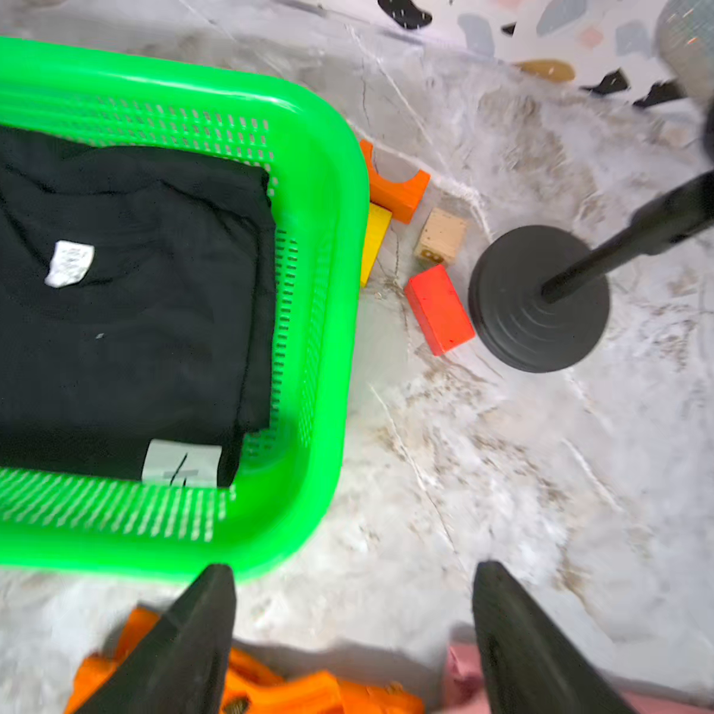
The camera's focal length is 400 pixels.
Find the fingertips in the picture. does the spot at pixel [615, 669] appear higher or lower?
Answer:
In the picture, the spot at pixel [615, 669] appears lower than the fingertips.
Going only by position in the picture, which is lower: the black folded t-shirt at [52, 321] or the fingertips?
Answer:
The fingertips are lower in the picture.
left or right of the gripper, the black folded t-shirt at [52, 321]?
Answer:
The answer is left.
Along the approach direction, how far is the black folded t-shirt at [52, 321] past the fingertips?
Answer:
I'd say 195 millimeters.
